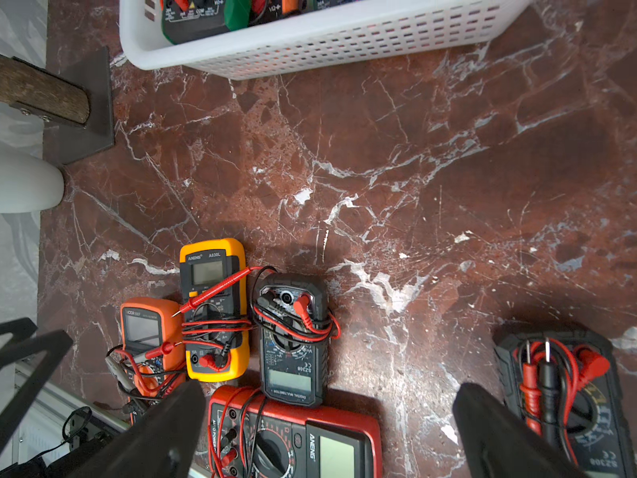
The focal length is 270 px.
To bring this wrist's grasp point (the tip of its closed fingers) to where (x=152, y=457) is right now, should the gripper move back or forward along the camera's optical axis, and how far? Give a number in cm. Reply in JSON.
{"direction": "back", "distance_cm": 2.6}

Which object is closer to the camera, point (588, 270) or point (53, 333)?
point (588, 270)

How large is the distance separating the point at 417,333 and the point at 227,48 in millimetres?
265

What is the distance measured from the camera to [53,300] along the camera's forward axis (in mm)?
498

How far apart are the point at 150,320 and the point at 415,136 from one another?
0.348m

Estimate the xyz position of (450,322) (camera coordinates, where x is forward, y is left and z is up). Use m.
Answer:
(0.232, -0.117, -0.068)

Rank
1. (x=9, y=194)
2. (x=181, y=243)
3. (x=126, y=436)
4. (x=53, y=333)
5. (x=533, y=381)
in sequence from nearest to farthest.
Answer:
(x=126, y=436) → (x=533, y=381) → (x=53, y=333) → (x=181, y=243) → (x=9, y=194)

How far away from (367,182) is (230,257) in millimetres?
161

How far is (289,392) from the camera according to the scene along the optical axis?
0.864 feet

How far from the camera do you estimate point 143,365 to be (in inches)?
13.22

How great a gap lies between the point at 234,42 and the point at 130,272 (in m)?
0.354

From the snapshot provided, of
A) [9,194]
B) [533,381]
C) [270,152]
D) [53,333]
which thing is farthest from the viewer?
[9,194]

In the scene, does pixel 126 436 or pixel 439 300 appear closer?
pixel 126 436

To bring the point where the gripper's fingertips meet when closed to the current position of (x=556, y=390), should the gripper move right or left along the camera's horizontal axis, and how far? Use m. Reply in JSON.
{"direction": "right", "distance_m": 0.144}

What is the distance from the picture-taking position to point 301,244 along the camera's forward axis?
0.291m

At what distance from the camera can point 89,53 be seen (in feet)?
1.460

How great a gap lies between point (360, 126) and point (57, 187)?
52.2 centimetres

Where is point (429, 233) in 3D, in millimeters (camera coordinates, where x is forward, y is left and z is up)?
(238, -100, 5)

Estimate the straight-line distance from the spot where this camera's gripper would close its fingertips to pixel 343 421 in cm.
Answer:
18.7

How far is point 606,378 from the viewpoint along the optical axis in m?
0.168

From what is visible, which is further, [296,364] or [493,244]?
[296,364]

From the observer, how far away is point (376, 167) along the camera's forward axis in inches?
10.13

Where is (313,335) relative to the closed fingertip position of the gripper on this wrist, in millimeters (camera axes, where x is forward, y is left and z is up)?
(144, 8, -29)

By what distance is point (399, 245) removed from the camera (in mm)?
249

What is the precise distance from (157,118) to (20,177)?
238 millimetres

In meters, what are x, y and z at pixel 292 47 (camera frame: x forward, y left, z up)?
(0.221, 0.021, 0.145)

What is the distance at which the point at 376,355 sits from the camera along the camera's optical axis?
25.9 centimetres
